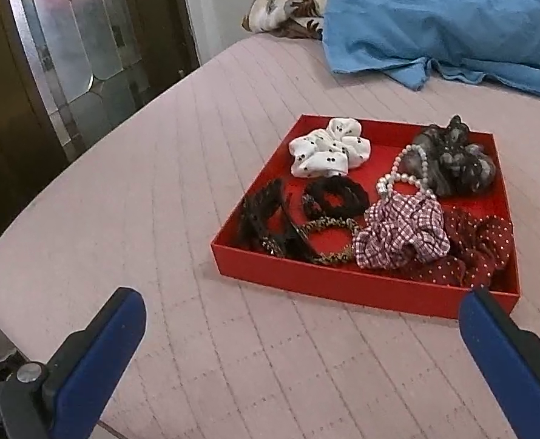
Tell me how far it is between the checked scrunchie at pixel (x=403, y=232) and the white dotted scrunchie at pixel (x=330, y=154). My estimate is 153 millimeters.
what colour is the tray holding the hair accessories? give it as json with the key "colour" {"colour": "red"}
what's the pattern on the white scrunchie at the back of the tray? it has small dark spots scattered over it.
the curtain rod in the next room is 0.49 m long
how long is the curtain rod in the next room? 0.49 m
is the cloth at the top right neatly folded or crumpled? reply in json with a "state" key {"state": "crumpled"}
